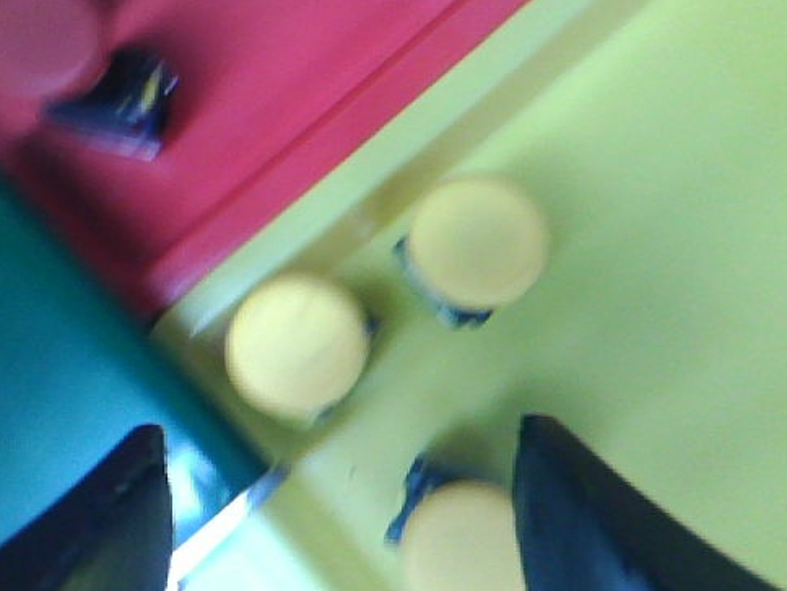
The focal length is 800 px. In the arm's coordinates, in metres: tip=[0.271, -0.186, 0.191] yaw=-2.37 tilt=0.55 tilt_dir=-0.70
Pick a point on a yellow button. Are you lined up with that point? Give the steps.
Yellow button: pixel (296, 339)
Spot straight below the gripper: (388, 440)
Error right in the picture: about -0.022 m
Error up in the picture: about 0.030 m
Picture right, in the arm's axes = (cos(yaw), sin(yaw)) = (cos(-2.37), sin(-2.37)) = (-0.717, -0.697)
Picture up, in the arm's axes = (-sin(yaw), cos(yaw)) = (0.697, -0.717)
Move = error right * picture right + error up * picture up = -0.022 * (-0.717, -0.697) + 0.030 * (0.697, -0.717) = (0.037, -0.006) m
Goal = tip + move = (0.271, -0.186) + (0.037, -0.006) = (0.308, -0.192) m
Length of the move = sqrt(0.037^2 + (-0.006)^2) = 0.037 m
Lined up (within 0.02 m)? 0.037 >= 0.02, so no
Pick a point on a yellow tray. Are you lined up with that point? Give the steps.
Yellow tray: pixel (672, 98)
Spot straight below the gripper: (388, 440)
Error right in the picture: about 0.108 m
Error up in the picture: about 0.121 m
Picture right, in the arm's axes = (cos(yaw), sin(yaw)) = (cos(-2.37), sin(-2.37)) = (-0.717, -0.697)
Picture up, in the arm's axes = (-sin(yaw), cos(yaw)) = (0.697, -0.717)
Move = error right * picture right + error up * picture up = 0.108 * (-0.717, -0.697) + 0.121 * (0.697, -0.717) = (0.007, -0.162) m
Goal = tip + move = (0.271, -0.186) + (0.007, -0.162) = (0.278, -0.348) m
Length of the move = sqrt(0.007^2 + (-0.162)^2) = 0.162 m
Lined up (within 0.02 m)? 0.162 >= 0.02, so no
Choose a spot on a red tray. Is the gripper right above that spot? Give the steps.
Red tray: pixel (306, 12)
Spot straight below the gripper: (388, 440)
Error right in the picture: about -0.026 m
Error up in the picture: about 0.160 m
Picture right, in the arm's axes = (cos(yaw), sin(yaw)) = (cos(-2.37), sin(-2.37)) = (-0.717, -0.697)
Picture up, in the arm's axes = (-sin(yaw), cos(yaw)) = (0.697, -0.717)
Move = error right * picture right + error up * picture up = -0.026 * (-0.717, -0.697) + 0.160 * (0.697, -0.717) = (0.130, -0.097) m
Goal = tip + move = (0.271, -0.186) + (0.130, -0.097) = (0.401, -0.283) m
Length of the move = sqrt(0.130^2 + (-0.097)^2) = 0.162 m
Lined up (within 0.02 m)? 0.162 >= 0.02, so no
